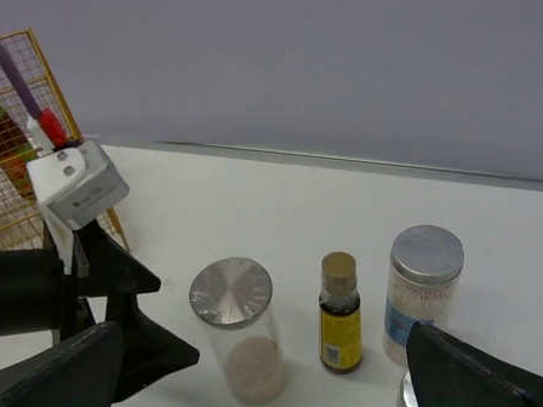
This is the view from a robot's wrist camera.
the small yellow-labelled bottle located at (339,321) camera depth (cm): 41.8
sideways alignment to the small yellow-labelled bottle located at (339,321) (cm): right 6.8
